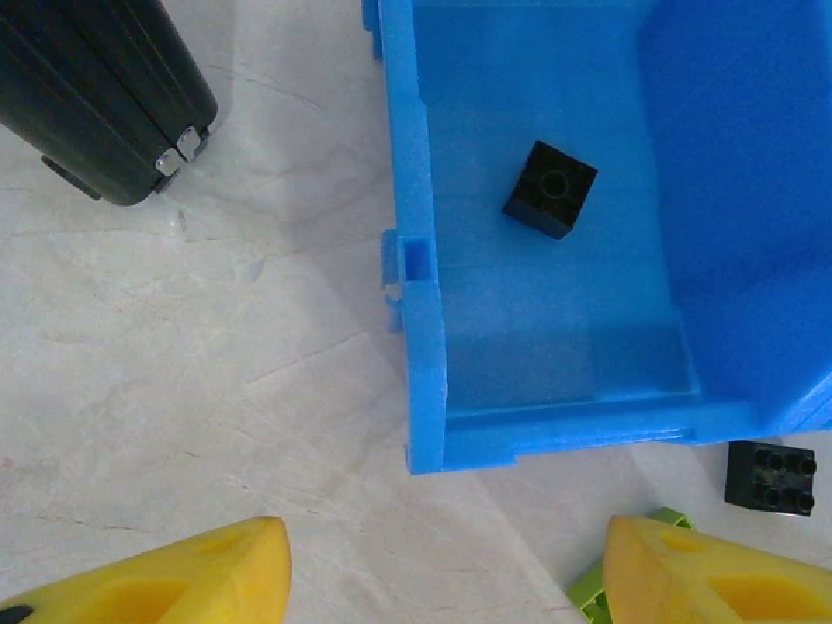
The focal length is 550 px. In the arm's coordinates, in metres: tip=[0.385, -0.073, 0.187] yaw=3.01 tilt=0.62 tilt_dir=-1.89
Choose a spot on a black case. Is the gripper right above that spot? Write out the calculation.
Black case: pixel (104, 90)
Spot straight below the gripper: (397, 470)
Error right in the picture ≈ -0.101 m
Error up in the picture ≈ 0.129 m
Picture right, in the arm's axes = (cos(yaw), sin(yaw)) = (cos(3.01), sin(3.01)) = (-0.991, 0.131)
Picture up, in the arm's axes = (-sin(yaw), cos(yaw)) = (-0.131, -0.991)
Move = error right × picture right + error up × picture up = -0.101 × (-0.991, 0.131) + 0.129 × (-0.131, -0.991) = (0.083, -0.141) m
Goal = tip + move = (0.385, -0.073) + (0.083, -0.141) = (0.468, -0.214) m
Length of the move = √(0.083² + (-0.141)²) = 0.164 m
Lined up (within 0.02 m)? 0.164 ≥ 0.02, so no
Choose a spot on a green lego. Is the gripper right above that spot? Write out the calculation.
Green lego: pixel (588, 593)
Spot straight below the gripper: (397, 470)
Error right in the picture ≈ 0.083 m
Error up in the picture ≈ -0.055 m
Picture right, in the arm's axes = (cos(yaw), sin(yaw)) = (cos(3.01), sin(3.01)) = (-0.991, 0.131)
Picture up, in the arm's axes = (-sin(yaw), cos(yaw)) = (-0.131, -0.991)
Move = error right × picture right + error up × picture up = 0.083 × (-0.991, 0.131) + (-0.055) × (-0.131, -0.991) = (-0.075, 0.065) m
Goal = tip + move = (0.385, -0.073) + (-0.075, 0.065) = (0.310, -0.008) m
Length of the move = √((-0.075)² + 0.065²) = 0.099 m
Lined up (within 0.02 m)? 0.099 ≥ 0.02, so no
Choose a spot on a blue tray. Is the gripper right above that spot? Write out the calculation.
Blue tray: pixel (717, 301)
Spot straight below the gripper: (397, 470)
Error right in the picture ≈ 0.137 m
Error up in the picture ≈ 0.072 m
Picture right, in the arm's axes = (cos(yaw), sin(yaw)) = (cos(3.01), sin(3.01)) = (-0.991, 0.131)
Picture up, in the arm's axes = (-sin(yaw), cos(yaw)) = (-0.131, -0.991)
Move = error right × picture right + error up × picture up = 0.137 × (-0.991, 0.131) + 0.072 × (-0.131, -0.991) = (-0.145, -0.053) m
Goal = tip + move = (0.385, -0.073) + (-0.145, -0.053) = (0.240, -0.126) m
Length of the move = √((-0.145)² + (-0.053)²) = 0.154 m
Lined up (within 0.02 m)? 0.154 ≥ 0.02, so no
